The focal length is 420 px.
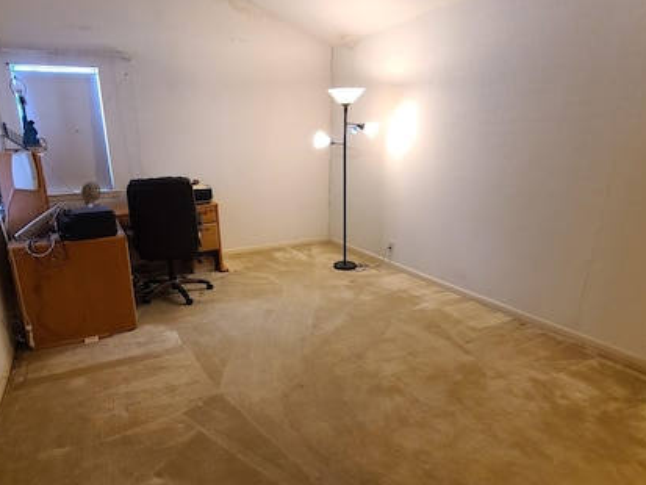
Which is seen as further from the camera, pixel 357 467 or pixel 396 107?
pixel 396 107

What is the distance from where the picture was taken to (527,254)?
3.05 metres

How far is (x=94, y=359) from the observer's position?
7.89ft

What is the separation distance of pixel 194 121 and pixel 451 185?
8.11 ft

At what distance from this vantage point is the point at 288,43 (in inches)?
173

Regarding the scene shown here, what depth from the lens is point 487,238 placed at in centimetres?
331

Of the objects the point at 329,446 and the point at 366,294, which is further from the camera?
the point at 366,294

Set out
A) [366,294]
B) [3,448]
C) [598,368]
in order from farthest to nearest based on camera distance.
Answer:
[366,294], [598,368], [3,448]

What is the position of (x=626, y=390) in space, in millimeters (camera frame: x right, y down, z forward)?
(1546, 772, 2308)

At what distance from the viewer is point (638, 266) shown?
2.51 metres

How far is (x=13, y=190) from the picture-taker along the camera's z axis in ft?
8.40

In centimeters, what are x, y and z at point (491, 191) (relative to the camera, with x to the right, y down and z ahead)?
(121, -36, 323)

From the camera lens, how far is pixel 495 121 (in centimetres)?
313

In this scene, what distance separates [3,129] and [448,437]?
3346 millimetres

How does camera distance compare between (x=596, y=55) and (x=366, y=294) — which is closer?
(x=596, y=55)

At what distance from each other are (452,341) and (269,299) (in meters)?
1.41

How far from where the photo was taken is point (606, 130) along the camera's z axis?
8.41 feet

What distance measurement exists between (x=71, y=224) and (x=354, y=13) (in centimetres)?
292

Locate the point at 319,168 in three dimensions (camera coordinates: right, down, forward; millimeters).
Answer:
(-70, -851, 4905)

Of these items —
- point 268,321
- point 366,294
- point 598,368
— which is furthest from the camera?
point 366,294

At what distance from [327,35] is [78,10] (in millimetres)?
2321

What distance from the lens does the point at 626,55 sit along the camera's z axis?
2.44m

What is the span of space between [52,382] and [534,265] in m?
3.12
